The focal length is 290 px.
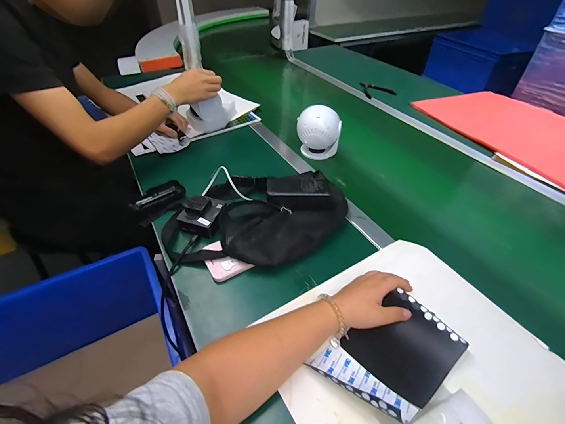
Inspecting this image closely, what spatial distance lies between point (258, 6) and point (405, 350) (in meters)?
2.475

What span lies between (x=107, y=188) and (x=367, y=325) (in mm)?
779

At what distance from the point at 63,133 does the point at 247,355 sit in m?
0.533

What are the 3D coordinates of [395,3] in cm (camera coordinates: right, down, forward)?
(79.9, -147.9, 204.2)

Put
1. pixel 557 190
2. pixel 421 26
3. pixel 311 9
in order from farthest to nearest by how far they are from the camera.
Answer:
pixel 421 26 → pixel 311 9 → pixel 557 190

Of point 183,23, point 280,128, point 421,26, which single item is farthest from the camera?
point 421,26

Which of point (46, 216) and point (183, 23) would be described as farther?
point (183, 23)

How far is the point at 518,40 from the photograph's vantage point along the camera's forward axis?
1955mm

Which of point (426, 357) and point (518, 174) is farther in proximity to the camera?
point (518, 174)

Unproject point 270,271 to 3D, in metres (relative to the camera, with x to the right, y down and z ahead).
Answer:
(-0.021, 0.102, 0.494)

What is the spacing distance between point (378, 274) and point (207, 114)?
2.102 ft

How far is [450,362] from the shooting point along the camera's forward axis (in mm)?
378

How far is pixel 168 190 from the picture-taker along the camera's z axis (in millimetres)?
635

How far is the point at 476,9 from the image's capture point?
2.081m

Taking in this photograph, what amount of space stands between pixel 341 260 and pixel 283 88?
4.100 feet

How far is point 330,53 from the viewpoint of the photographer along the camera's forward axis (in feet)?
4.388

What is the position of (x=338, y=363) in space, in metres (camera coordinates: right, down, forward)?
(0.075, 0.202, 0.383)

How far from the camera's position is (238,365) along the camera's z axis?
32.6 cm

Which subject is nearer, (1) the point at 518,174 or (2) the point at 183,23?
(1) the point at 518,174

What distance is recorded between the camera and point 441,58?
1990 millimetres

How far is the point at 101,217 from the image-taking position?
84.8cm

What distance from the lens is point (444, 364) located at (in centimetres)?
37.6

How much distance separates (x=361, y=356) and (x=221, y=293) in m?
0.231
